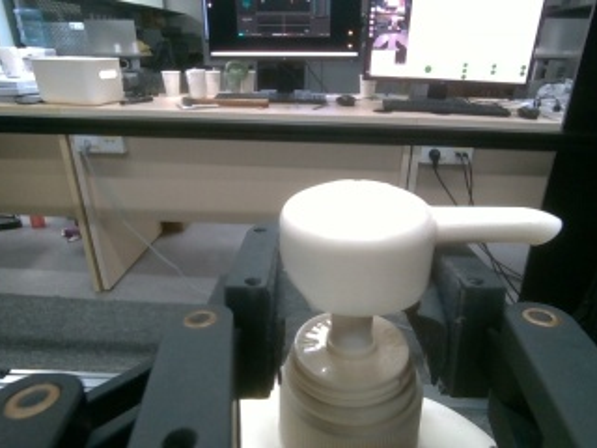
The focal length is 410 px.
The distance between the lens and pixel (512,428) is 65 millimetres.
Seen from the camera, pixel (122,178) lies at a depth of 1479 millimetres.
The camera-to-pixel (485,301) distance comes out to 73 millimetres.
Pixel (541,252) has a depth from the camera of 1110 millimetres.
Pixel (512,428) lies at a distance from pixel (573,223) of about 1195 millimetres.
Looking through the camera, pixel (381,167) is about 1371 millimetres away.
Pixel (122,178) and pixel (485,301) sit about 1567 millimetres from each other.
